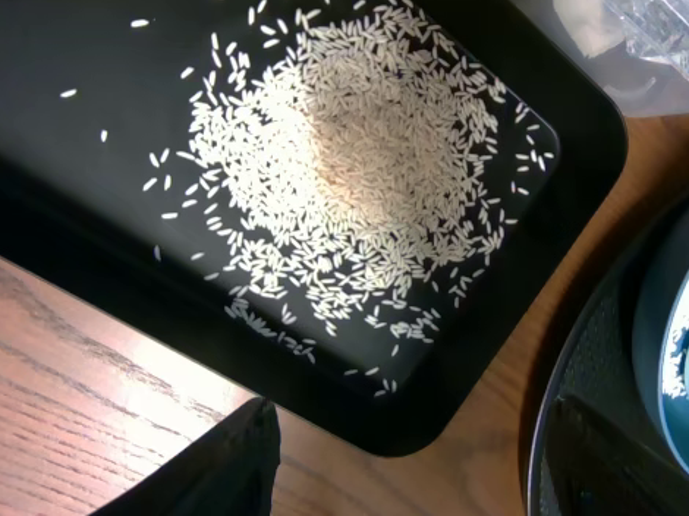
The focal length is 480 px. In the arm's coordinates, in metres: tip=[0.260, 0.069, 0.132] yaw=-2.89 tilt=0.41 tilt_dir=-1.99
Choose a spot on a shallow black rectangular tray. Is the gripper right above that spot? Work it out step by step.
Shallow black rectangular tray: pixel (31, 150)
Where the gripper would land: (335, 281)
Error right in the image ≈ -0.124 m
Error up in the image ≈ 0.061 m
Image right, in the arm's axes = (cos(yaw), sin(yaw)) = (cos(-2.89), sin(-2.89)) = (-0.969, -0.249)
Image up, in the arm's axes = (-sin(yaw), cos(yaw)) = (0.249, -0.969)
Move = error right × image right + error up × image up = -0.124 × (-0.969, -0.249) + 0.061 × (0.249, -0.969) = (0.135, -0.028) m
Target = tip + move = (0.260, 0.069) + (0.135, -0.028) = (0.395, 0.041) m
Length of the move = √(0.135² + (-0.028)²) = 0.138 m
Lined up (within 0.02 m)? 0.138 ≥ 0.02, so no
